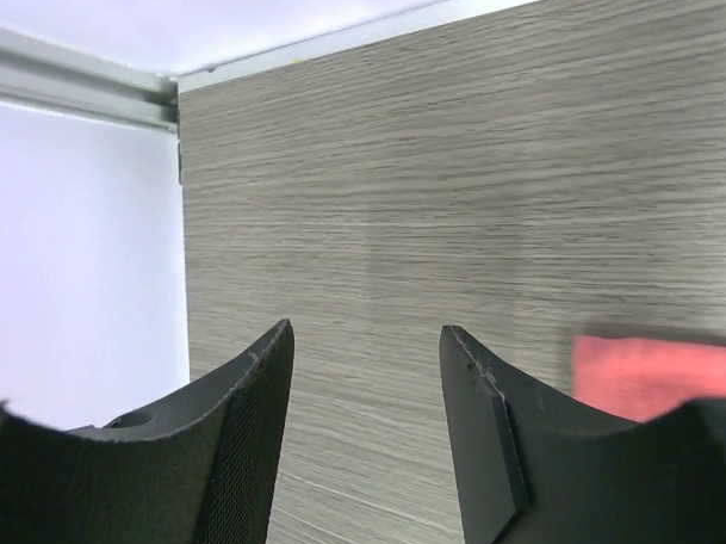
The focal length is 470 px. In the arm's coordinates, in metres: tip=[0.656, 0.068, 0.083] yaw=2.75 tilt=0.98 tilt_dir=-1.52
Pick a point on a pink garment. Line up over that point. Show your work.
Pink garment: pixel (635, 379)
Where the gripper would land: (445, 315)
Error right in the image ≈ 0.071 m
Error up in the image ≈ -0.018 m
Image right, in the arm's axes = (cos(yaw), sin(yaw)) = (cos(2.75), sin(2.75)) = (-0.924, 0.382)
Image up, in the arm's axes = (-sin(yaw), cos(yaw)) = (-0.382, -0.924)
Move = error right · image right + error up · image up = 0.071 · (-0.924, 0.382) + (-0.018) · (-0.382, -0.924) = (-0.059, 0.044) m
Goal = tip + move = (0.656, 0.068) + (-0.059, 0.044) = (0.597, 0.112) m
Distance to move = √((-0.059)² + 0.044²) = 0.074 m
Lined up already (within 0.02 m)? 0.074 ≥ 0.02, so no
